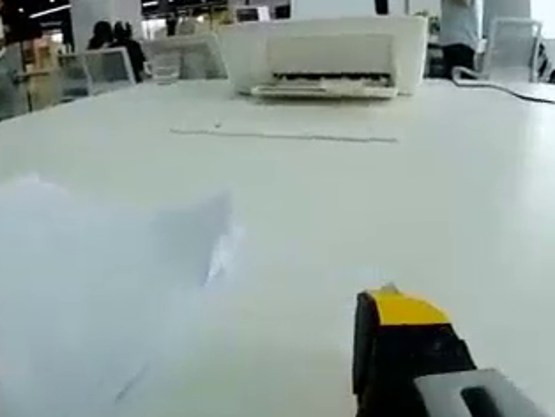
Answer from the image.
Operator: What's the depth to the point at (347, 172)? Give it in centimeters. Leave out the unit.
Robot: 31.8
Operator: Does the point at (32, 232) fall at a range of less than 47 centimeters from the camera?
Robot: yes
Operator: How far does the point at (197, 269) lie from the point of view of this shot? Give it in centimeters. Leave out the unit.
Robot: 18.9
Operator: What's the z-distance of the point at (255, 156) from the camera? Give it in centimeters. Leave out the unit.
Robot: 36.5
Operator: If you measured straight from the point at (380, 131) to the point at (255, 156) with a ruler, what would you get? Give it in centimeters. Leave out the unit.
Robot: 16.8
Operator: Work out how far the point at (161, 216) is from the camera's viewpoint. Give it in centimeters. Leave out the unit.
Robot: 24.5
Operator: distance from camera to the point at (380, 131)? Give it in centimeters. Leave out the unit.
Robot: 43.4
